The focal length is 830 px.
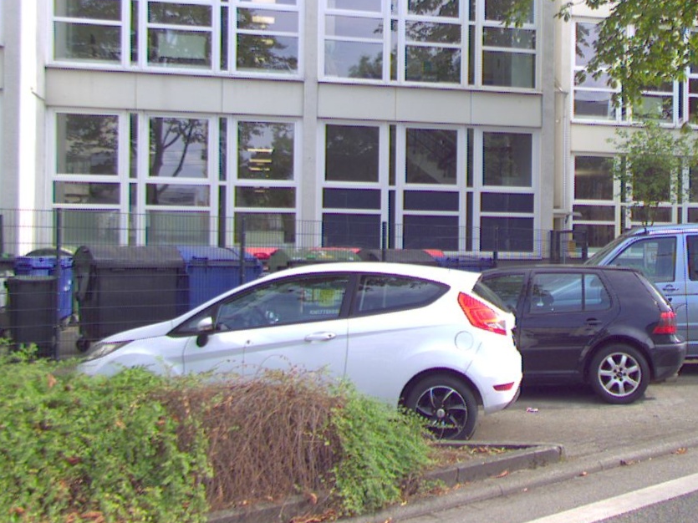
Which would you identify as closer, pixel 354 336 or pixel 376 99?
pixel 354 336

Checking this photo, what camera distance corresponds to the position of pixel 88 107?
58.4ft

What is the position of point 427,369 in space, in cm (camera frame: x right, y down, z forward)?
(65, 85, 676)

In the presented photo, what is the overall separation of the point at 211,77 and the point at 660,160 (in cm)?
1082

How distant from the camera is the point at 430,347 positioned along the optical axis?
656 cm

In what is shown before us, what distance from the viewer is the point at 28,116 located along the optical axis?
1652 centimetres

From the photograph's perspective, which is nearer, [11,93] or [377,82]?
[11,93]

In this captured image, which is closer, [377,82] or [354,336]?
[354,336]

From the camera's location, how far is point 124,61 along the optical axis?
17862mm

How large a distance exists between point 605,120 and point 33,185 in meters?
14.8

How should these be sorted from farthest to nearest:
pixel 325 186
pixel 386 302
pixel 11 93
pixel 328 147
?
pixel 328 147, pixel 325 186, pixel 11 93, pixel 386 302

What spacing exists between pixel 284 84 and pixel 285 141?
2.30 metres

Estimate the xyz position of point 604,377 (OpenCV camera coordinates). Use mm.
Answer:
(2680, 1165, 8451)

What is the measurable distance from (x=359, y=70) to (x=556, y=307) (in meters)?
14.2

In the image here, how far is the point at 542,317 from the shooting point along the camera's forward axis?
8.61m

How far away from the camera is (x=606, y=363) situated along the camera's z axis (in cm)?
905

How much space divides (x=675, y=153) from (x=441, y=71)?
6927 mm

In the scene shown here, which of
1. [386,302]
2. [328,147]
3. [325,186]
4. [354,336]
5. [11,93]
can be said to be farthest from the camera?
[328,147]

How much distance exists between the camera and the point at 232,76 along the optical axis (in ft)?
59.0

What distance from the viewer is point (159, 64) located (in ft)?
58.8

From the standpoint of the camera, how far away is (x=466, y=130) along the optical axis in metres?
18.6

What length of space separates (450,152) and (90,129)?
30.4 ft

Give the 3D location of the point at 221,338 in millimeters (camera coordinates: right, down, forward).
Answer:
(-1008, 595, 6879)
